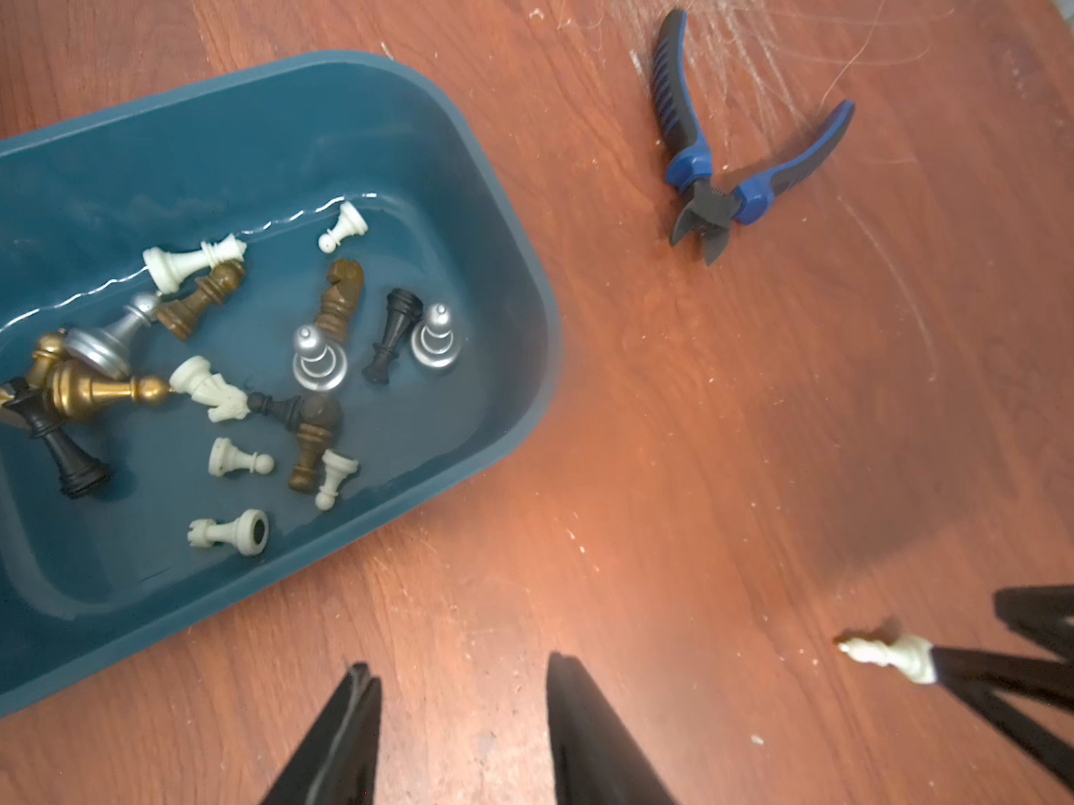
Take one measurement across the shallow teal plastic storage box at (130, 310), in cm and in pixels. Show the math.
Physical size ≈ 16.6 cm
Edges: (70, 122), (225, 606)
Size in pixels = sqrt((225 - 70)^2 + (606 - 122)^2) = 508 px
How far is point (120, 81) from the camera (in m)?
0.242
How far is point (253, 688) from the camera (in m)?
0.198
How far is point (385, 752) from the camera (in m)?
0.196
